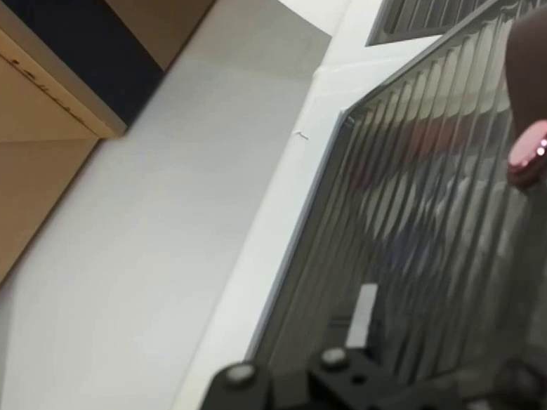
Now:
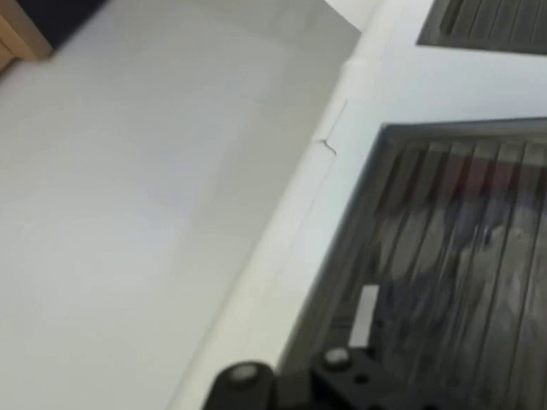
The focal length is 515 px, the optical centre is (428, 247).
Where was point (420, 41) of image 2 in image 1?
[368, 43]
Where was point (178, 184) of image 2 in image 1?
[236, 215]
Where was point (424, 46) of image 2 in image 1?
[371, 46]
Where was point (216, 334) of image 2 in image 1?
[228, 277]
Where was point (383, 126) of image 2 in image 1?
[342, 112]
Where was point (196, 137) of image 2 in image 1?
[246, 173]
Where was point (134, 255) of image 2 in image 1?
[208, 278]
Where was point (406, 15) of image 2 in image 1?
[360, 25]
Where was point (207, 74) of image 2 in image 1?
[249, 120]
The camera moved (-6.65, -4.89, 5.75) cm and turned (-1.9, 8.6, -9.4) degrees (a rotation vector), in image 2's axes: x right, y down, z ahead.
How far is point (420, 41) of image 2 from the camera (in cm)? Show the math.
Same point in image 1: (368, 43)
Lens distortion: small
Without the rotation = (368, 43) rotated by (1.9, -8.6, 9.4) degrees = (324, 4)
Disparity in x = 324 - 420 = -96 px
Pixels from centre = 324 - 428 = -104 px
Depth = (focal length · move right - pixels from centre · move ahead) / disparity = (515 · (-6.65) - (-104) · 5.75) / (-96) = (-3424.75 - (-598)) / (-96) = -2826.75 / (-96) = 29.4 cm
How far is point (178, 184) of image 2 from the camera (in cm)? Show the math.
Same point in image 1: (236, 215)
Lens distortion: small
Without the rotation = (236, 215) rotated by (1.9, -8.6, 9.4) degrees = (152, 155)
Disparity in y = 155 - 184 = -29 px
Pixels from centre = 155 - 247 = -92 px
Depth = (focal length · move down - pixels from centre · move ahead) / disparity = (515 · (-4.89) - (-92) · 5.75) / (-29) = (-2518.35 - (-529)) / (-29) = -1989.35 / (-29) = 68.6 cm
